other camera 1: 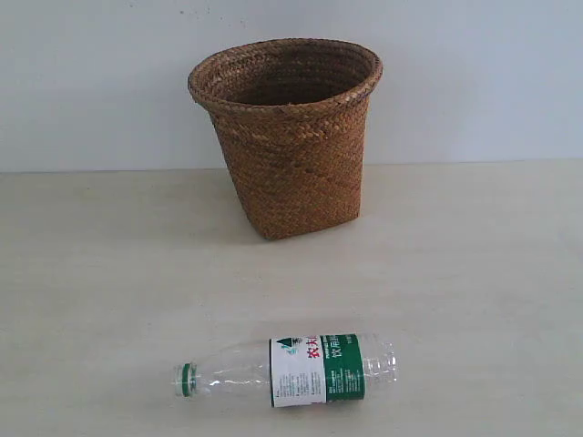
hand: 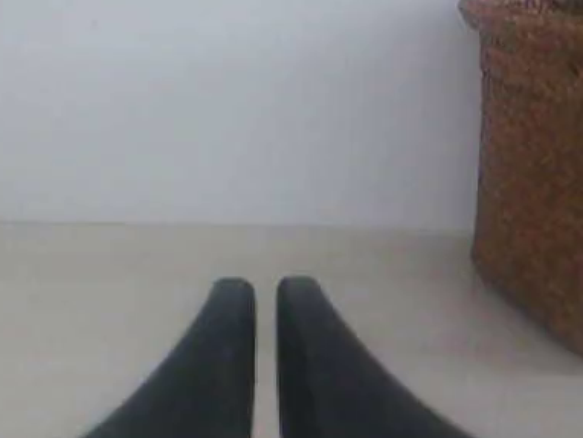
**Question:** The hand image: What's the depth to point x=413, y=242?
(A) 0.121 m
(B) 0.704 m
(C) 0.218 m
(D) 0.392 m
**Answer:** (B) 0.704 m

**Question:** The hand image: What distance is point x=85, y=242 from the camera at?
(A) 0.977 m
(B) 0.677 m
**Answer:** (B) 0.677 m

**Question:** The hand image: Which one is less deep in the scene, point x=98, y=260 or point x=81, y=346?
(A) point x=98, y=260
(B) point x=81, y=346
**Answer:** (B) point x=81, y=346

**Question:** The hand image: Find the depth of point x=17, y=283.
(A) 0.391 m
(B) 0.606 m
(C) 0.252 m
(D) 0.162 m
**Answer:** (B) 0.606 m

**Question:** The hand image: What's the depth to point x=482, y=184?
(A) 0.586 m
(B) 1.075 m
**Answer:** (A) 0.586 m

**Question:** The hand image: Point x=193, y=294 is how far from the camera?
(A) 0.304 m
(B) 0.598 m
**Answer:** (B) 0.598 m

